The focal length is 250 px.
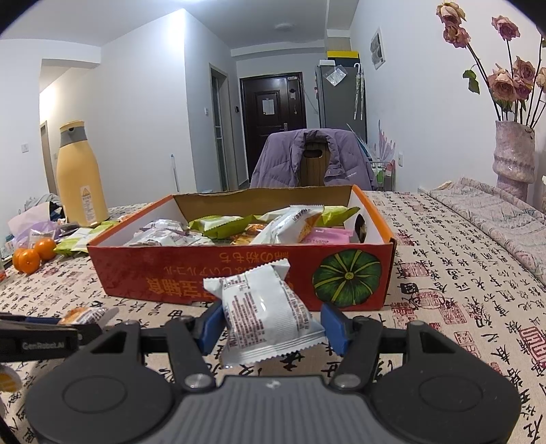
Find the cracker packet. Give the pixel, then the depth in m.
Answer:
(82, 314), 0.180 m

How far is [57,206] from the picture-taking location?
1854 millimetres

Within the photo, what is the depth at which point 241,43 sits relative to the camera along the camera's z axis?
336.3 cm

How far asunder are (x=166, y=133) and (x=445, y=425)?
311.3cm

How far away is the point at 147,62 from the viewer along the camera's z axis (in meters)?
2.152

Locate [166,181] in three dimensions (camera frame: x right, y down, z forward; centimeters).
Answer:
(-128.8, -78.7, 277.8)

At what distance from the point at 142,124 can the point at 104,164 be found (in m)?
0.820

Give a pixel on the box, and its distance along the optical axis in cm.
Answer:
[227,259], 21.6 cm

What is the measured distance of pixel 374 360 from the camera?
65 mm

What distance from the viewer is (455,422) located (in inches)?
1.32

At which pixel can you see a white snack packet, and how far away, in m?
(266, 318), 0.124 m

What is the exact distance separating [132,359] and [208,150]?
3.410 metres

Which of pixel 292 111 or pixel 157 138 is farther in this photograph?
pixel 292 111

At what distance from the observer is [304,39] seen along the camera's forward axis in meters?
3.321

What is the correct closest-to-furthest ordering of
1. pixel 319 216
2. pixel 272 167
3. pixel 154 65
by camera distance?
1. pixel 319 216
2. pixel 272 167
3. pixel 154 65

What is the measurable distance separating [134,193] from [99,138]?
0.984 metres

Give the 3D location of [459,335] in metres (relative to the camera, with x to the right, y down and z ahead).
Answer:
(0.165, 0.079, 0.171)

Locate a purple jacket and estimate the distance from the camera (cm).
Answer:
(278, 156), 118.4 cm

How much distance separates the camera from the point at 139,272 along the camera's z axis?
24.2 centimetres

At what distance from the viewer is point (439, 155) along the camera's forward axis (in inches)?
41.44

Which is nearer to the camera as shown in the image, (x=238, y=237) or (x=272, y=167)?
(x=238, y=237)
